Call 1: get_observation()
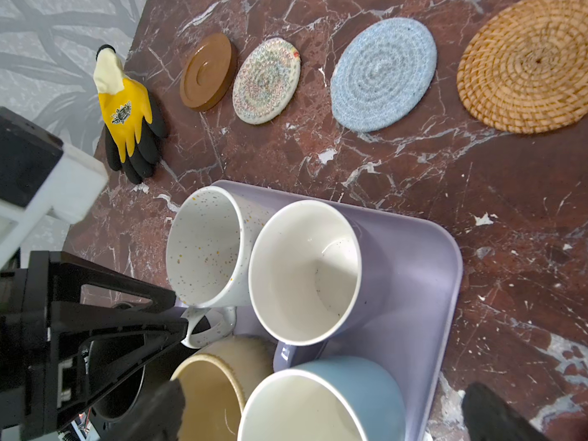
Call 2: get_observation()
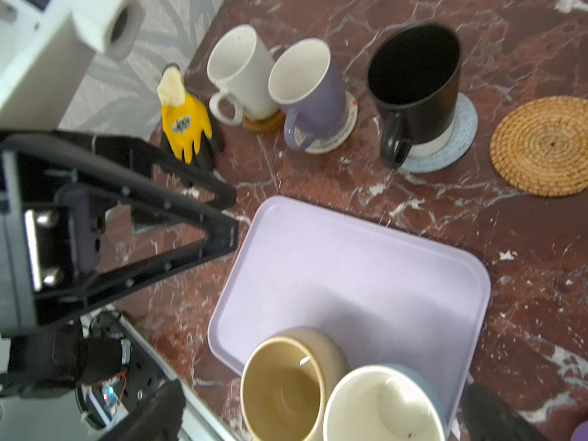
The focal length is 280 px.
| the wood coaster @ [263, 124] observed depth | 48.6 cm |
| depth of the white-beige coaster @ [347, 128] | 40.4 cm |
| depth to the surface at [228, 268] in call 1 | 30.2 cm |
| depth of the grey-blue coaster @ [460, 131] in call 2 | 32.0 cm |
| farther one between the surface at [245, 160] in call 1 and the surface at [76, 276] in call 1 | the surface at [245, 160] in call 1 |
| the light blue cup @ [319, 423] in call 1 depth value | 20.3 cm |
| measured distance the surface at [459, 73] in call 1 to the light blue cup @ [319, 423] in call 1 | 28.7 cm |
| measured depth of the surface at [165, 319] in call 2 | 46.8 cm |
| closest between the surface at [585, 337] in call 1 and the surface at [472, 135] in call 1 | the surface at [585, 337] in call 1 |
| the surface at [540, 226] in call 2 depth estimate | 25.8 cm |
